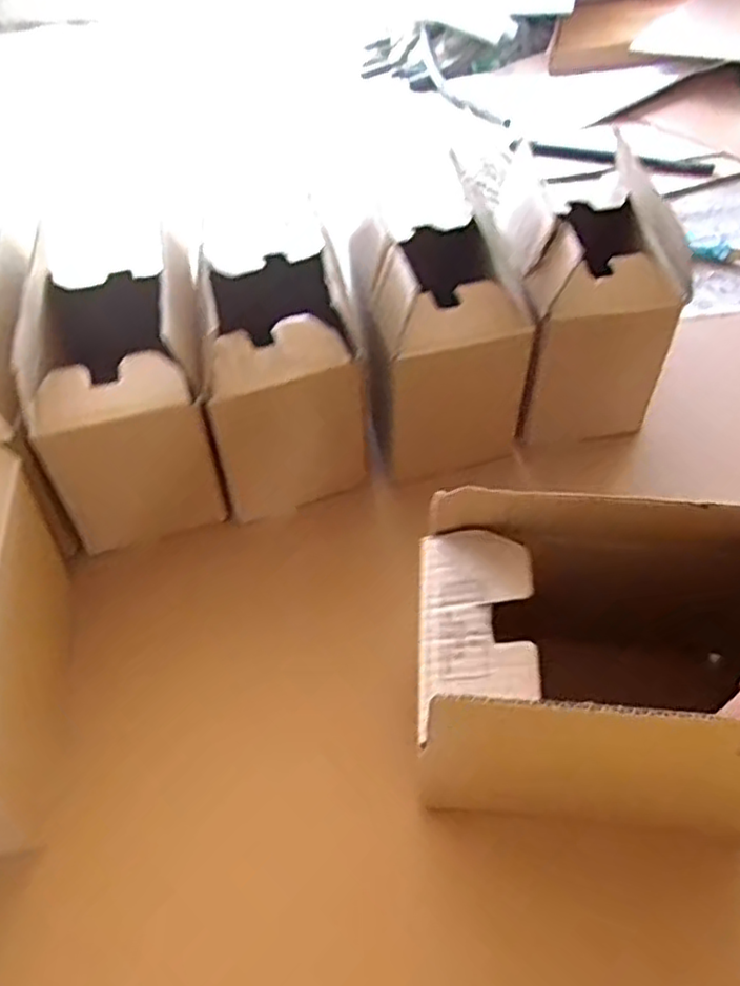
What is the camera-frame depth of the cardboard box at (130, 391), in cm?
66.3
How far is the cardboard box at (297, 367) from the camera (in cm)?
68.4
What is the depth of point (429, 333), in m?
0.65
